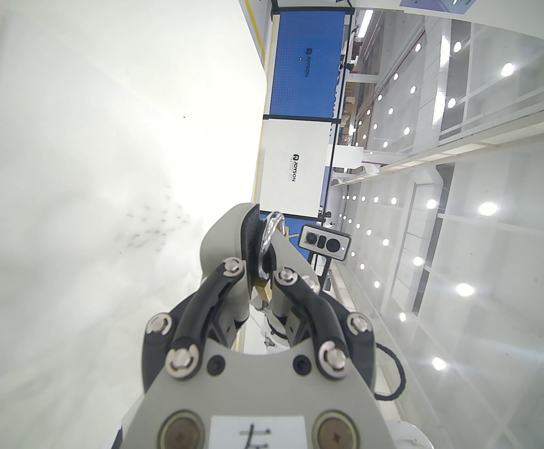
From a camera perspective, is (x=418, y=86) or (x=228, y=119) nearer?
(x=228, y=119)

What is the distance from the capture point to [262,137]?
10.250ft

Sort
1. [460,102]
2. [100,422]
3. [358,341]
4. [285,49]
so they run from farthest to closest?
[460,102]
[285,49]
[100,422]
[358,341]

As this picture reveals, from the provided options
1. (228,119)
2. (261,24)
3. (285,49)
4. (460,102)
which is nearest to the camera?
(228,119)

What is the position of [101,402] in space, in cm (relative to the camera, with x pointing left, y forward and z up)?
(17.0, 19.2, -18.6)

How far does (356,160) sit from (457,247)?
3.198 meters

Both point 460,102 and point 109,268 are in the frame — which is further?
point 460,102

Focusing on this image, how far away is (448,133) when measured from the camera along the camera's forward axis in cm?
402.7

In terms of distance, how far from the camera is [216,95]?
1.019ft

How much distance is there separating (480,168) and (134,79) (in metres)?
5.656

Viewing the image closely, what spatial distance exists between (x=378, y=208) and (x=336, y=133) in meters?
4.330

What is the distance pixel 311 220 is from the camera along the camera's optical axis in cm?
319.3

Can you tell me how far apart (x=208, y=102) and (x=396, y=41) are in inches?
306.29

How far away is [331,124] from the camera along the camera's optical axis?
9.315 ft

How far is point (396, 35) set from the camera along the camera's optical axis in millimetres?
5097

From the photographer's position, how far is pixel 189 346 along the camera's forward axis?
61 millimetres

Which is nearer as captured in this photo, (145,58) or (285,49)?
(145,58)

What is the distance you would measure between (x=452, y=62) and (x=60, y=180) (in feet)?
21.051

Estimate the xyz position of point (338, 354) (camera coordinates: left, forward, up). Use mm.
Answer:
(-23, 60, -39)

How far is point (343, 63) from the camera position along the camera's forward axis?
8.672 ft

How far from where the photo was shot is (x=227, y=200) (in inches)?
17.41

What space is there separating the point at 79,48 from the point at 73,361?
0.768 feet

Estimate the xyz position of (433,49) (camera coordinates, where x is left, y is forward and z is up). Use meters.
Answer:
(-3.707, 4.006, 3.834)
